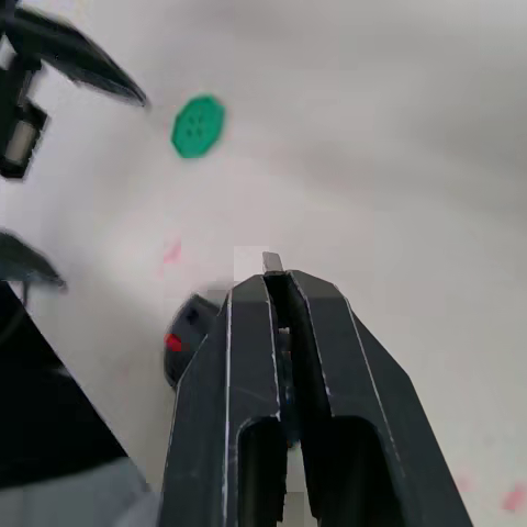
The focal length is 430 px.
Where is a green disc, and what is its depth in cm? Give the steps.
Position in the image: (198, 125)
Opposite edges: (175, 149), (220, 104)
Apparent span = sqrt((220 - 175)^2 + (149 - 104)^2) = 64 px
True span ≈ 4.6 cm
Depth = focal length * true span / apparent span = 430 * 4.6 / 64 = 30.9 cm
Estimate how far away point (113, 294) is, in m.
0.332
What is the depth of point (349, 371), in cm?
6.3
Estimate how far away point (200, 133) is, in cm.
30.7
